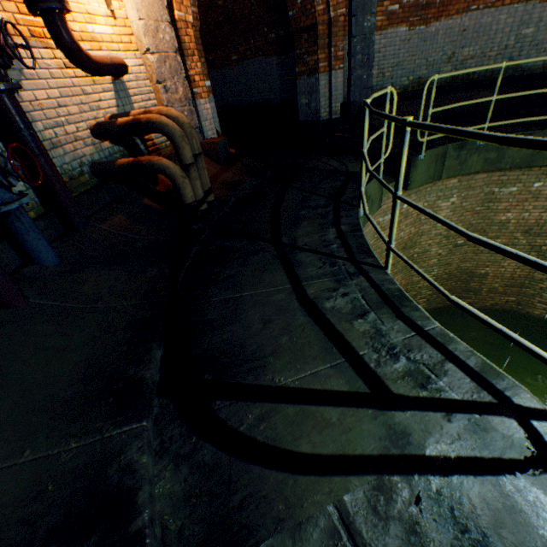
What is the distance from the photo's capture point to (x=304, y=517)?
1195 mm

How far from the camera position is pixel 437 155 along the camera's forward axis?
5.54 meters

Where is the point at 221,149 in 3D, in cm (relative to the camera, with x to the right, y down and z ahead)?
(-101, -243, 535)

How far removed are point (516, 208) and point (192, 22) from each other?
8048 mm

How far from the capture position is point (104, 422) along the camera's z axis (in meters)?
1.54

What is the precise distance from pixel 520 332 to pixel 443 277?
317cm

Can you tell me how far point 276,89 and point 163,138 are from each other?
6.27m

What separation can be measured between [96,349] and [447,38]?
10517 mm

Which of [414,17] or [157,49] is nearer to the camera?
[157,49]

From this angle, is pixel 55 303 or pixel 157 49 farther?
pixel 157 49

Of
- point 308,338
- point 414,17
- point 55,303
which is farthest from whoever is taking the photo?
point 414,17

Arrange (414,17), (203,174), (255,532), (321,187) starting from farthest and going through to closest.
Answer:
(414,17) > (321,187) > (203,174) > (255,532)

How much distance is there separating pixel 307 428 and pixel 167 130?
142 inches

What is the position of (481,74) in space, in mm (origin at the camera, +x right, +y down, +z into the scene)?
(5850, -5585, 7688)

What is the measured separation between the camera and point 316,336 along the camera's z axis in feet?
6.56

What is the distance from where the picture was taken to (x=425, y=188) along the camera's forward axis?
6320 mm

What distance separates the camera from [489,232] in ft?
23.3

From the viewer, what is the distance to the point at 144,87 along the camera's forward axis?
14.4 ft

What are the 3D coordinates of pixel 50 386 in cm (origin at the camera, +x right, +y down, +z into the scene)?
(-141, 72, 174)

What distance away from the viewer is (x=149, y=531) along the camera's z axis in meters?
1.15

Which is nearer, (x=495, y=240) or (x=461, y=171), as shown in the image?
(x=461, y=171)

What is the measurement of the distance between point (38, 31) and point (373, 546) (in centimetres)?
516

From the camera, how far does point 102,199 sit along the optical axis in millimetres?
3678
